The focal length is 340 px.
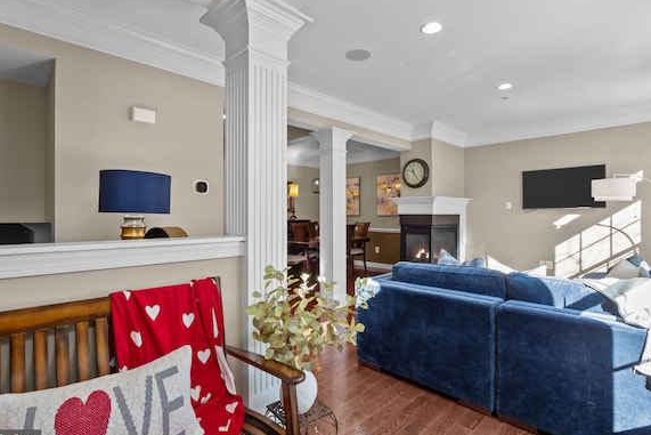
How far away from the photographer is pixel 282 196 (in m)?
1.87

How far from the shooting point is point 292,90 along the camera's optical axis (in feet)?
12.4

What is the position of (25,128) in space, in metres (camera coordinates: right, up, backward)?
(-2.52, 0.75, -2.89)

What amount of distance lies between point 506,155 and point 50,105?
5.90 meters

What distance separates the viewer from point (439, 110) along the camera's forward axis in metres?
4.64

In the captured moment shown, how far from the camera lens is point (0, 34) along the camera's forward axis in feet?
7.07

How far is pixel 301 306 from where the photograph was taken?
4.84 feet

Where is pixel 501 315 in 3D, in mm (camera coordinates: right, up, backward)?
(1065, -594, -2089)

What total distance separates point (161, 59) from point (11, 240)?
1.79 metres

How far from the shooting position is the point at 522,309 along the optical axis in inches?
79.3

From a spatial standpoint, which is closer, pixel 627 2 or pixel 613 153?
pixel 627 2

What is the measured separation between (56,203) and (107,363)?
5.37 ft

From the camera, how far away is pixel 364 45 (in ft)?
9.32

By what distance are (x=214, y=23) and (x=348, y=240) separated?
198 inches

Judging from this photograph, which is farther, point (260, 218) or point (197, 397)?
point (260, 218)

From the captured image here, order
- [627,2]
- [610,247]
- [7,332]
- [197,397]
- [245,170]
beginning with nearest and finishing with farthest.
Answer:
[7,332]
[197,397]
[245,170]
[627,2]
[610,247]

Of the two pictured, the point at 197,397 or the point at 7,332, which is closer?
the point at 7,332

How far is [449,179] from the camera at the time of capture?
5.76 m

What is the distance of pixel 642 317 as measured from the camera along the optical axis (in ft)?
5.54

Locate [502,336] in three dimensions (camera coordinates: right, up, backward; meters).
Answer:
(1.07, -0.72, -2.09)

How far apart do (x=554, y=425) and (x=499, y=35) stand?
8.83 feet

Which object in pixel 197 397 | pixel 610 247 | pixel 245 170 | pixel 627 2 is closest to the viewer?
pixel 197 397

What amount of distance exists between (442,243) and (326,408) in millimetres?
4307
